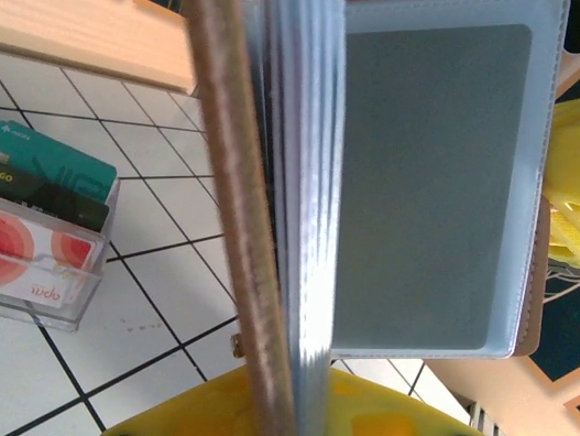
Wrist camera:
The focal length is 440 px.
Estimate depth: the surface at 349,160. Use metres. 0.108
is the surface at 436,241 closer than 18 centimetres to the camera yes
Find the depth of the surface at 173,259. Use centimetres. 44.3
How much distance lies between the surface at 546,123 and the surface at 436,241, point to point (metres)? 0.038
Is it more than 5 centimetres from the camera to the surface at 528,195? yes
